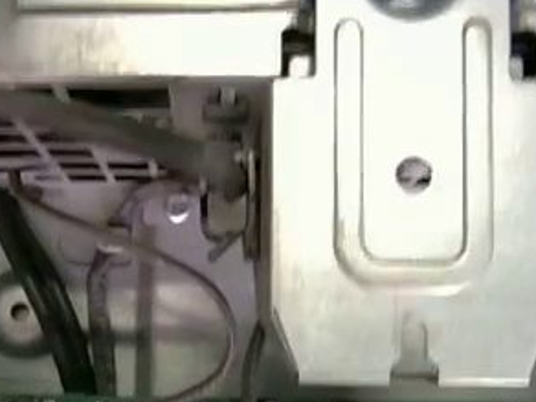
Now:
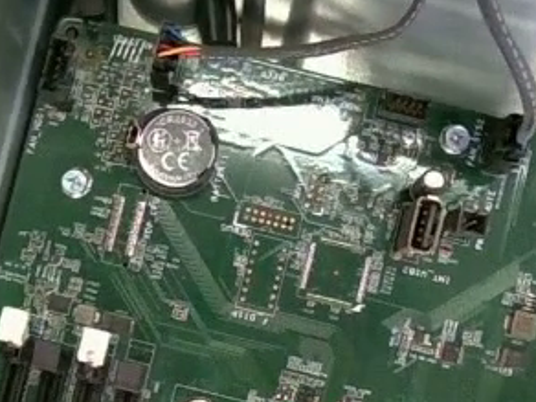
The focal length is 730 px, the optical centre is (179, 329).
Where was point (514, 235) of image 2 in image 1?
out of view
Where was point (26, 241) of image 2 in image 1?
out of view
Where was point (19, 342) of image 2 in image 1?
out of view
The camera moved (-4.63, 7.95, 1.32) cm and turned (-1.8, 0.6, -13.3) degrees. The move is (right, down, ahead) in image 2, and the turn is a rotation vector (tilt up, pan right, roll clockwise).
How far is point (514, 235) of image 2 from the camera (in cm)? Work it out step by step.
Match in image 1: out of view, so can't triangulate
Depth by eye ≈ 19.1 cm
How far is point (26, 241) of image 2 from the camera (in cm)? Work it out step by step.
Match in image 1: out of view, so can't triangulate
Depth by eye ≈ 19.4 cm
